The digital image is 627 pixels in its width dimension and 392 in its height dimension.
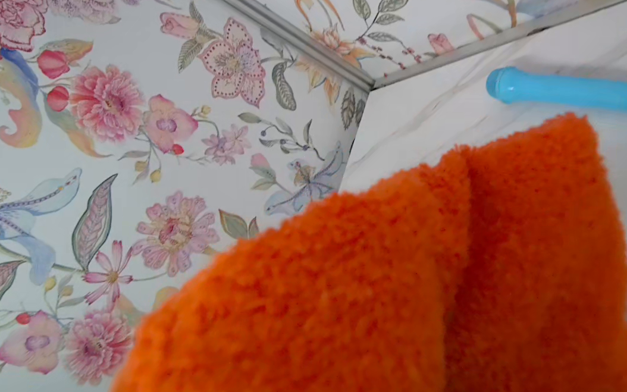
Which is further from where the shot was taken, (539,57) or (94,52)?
(94,52)

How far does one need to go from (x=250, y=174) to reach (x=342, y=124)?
0.264 m

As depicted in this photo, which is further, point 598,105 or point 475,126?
point 475,126

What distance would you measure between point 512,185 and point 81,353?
0.887 m

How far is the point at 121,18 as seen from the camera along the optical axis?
804 mm

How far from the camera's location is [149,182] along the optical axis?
836 millimetres

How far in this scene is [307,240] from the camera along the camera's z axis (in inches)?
2.60

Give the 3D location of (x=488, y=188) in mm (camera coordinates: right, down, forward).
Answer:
(40, -2, 85)

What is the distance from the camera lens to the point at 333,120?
0.999 meters

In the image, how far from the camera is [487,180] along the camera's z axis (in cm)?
8.6

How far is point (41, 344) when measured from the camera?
0.781 meters

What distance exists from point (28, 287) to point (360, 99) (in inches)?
29.60

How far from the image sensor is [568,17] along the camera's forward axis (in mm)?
512

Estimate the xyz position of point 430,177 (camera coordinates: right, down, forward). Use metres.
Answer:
(0.026, -0.004, 0.083)

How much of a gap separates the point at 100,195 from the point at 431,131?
0.615 metres

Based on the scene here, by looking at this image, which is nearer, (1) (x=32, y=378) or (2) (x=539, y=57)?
(2) (x=539, y=57)

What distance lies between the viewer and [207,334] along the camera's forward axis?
2.41 inches

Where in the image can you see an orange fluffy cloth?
(405, 332)
